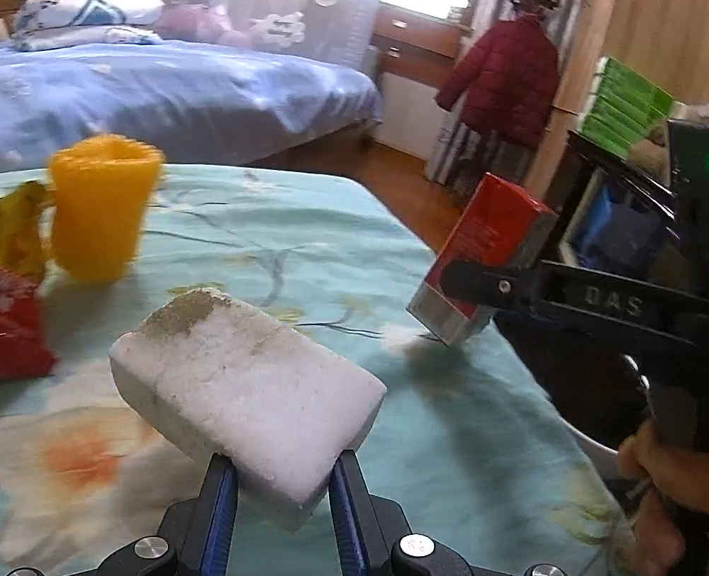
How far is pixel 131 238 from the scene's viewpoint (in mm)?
227

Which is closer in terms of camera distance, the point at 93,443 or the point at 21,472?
the point at 21,472

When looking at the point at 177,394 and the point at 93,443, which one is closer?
the point at 177,394

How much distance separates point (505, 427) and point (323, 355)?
0.150m

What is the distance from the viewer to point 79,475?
13.3 cm

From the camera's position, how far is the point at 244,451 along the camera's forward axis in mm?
104

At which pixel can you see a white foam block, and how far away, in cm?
(249,397), 11.6 cm

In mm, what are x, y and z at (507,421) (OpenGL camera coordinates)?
(91, -74, -237)

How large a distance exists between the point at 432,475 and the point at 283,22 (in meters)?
2.085

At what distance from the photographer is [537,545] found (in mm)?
170

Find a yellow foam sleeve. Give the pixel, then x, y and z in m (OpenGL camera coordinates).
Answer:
(101, 216), at (-0.128, 0.041, -0.197)

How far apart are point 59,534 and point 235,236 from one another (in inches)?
9.41

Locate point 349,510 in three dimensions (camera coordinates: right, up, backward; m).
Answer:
(0.000, -0.047, -0.085)

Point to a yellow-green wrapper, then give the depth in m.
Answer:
(5, 230), 0.165 m

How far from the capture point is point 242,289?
0.866ft

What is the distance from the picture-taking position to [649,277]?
609 mm

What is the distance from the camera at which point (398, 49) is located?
2.363 metres

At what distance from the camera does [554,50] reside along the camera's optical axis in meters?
1.850

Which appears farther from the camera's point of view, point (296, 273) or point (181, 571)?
point (296, 273)

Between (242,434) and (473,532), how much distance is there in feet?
0.408
